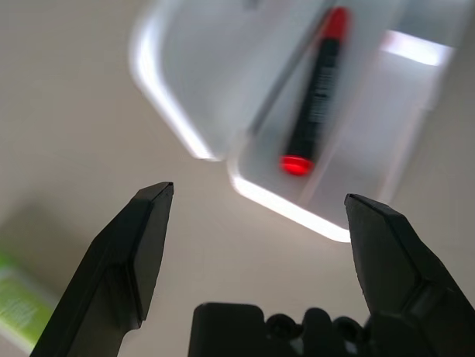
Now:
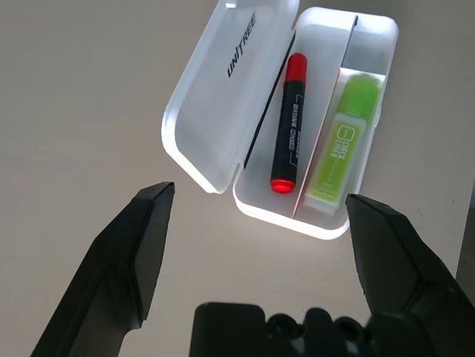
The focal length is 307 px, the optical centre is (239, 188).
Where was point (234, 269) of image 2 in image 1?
[221, 256]
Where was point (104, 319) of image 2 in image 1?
on the gripper
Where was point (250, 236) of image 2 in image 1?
[247, 219]
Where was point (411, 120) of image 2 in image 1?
[470, 108]
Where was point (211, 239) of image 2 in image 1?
[199, 215]
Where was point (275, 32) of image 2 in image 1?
out of view
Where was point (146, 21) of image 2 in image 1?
out of view
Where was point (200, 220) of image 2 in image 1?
[190, 191]
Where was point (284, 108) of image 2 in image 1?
[313, 70]
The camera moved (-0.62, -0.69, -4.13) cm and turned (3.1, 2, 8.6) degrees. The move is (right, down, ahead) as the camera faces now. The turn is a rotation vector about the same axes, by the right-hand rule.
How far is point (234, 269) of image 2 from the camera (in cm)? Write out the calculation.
Same point in image 1: (221, 256)
Lens distortion: small
Without the rotation = (221, 256) rotated by (-3.1, -2, -8.6) degrees = (222, 277)
Disparity in x = 222 − 234 = -12 px
Pixels from centre = 222 − 239 = -17 px
Depth = (focal length × move right − pixels from centre × move ahead) ÷ disparity = (307 × (-0.62) − (-17) × (-4.13)) ÷ (-12) = (-190.34 − 70.21) ÷ (-12) = -260.55 ÷ (-12) = 21.7 cm
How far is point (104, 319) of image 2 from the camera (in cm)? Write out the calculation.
Same point in image 1: it moves with the camera, so can't triangulate
Depth ≈ 7.3 cm
